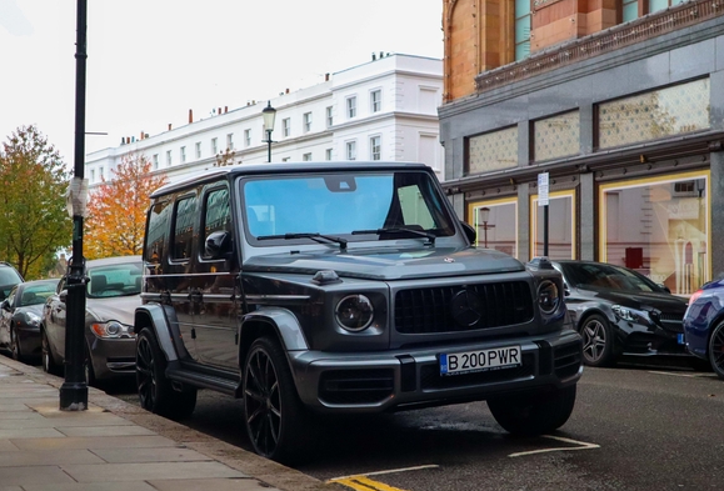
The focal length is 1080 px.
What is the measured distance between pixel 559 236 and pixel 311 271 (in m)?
20.1

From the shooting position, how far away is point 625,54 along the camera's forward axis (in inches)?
925

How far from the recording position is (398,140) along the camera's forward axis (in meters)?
59.9

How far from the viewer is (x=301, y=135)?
2711 inches

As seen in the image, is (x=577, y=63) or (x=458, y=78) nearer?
(x=577, y=63)

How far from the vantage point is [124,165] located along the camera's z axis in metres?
77.9

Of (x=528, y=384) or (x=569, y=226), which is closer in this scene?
(x=528, y=384)

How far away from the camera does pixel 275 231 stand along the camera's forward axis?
24.9ft

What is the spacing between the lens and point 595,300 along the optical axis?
14146mm

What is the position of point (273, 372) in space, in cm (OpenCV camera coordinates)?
(-55, 79, 670)

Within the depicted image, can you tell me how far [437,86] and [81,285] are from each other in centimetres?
5364

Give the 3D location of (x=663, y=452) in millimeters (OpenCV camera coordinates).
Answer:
(1874, 1291, 6723)

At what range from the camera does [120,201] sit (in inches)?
2809

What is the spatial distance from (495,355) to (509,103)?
22195mm

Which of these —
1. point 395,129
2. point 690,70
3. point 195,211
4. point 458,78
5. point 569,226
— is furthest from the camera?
point 395,129

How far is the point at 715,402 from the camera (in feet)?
30.5

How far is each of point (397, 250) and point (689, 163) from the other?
1571 cm

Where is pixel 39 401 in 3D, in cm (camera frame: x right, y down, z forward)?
(-297, 144, 999)

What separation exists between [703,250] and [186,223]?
50.0 feet

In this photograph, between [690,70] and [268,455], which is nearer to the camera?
[268,455]

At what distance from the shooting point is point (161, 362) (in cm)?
900

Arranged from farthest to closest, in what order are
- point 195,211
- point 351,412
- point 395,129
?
1. point 395,129
2. point 195,211
3. point 351,412

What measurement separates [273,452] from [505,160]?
22.5 meters
